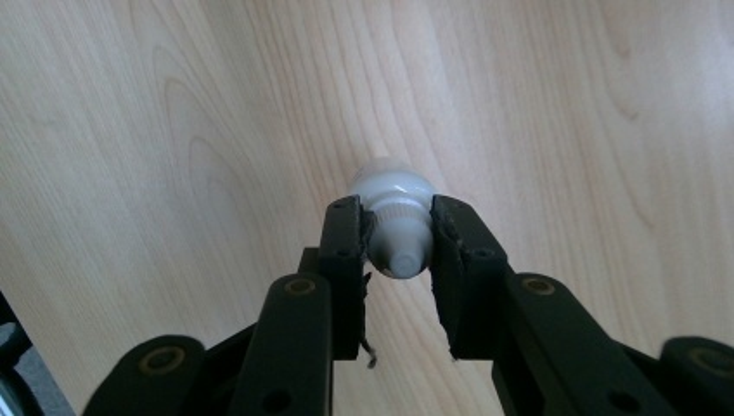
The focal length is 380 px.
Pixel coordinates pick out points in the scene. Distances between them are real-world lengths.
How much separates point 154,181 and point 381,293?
13.3 centimetres

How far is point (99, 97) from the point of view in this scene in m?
0.179

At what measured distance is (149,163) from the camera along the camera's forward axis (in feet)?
0.613

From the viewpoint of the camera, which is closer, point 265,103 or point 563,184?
point 265,103

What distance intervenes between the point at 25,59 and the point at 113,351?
0.499 feet

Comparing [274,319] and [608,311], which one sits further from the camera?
[608,311]

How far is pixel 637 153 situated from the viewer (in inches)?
8.08

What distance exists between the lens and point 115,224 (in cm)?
19.2

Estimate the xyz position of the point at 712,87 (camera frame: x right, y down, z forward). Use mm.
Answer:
(185, -64, 201)

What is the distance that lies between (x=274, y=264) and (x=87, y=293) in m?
0.100

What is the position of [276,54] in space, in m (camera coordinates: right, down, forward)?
(-0.043, -0.073, 0.180)

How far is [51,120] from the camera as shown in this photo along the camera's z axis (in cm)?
17.9

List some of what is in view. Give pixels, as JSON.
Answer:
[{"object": "small white bottle", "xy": [393, 215]}]

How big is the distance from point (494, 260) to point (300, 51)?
14.7 centimetres

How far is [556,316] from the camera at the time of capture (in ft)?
0.210

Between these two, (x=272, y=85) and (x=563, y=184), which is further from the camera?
(x=563, y=184)

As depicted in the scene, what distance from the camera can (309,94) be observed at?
185 mm

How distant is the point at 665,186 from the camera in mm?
211
